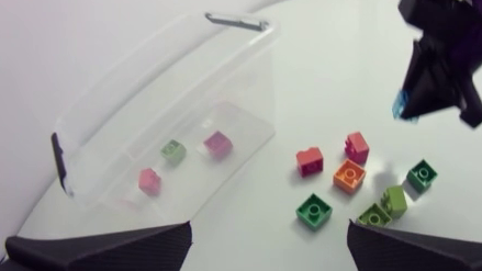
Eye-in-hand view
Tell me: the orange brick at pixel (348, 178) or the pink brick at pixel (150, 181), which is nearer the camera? The pink brick is in front.
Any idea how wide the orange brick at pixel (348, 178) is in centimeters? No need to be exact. 4 centimetres or so.
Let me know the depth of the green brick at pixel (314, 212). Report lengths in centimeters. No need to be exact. Roughly 30 centimetres from the viewpoint.
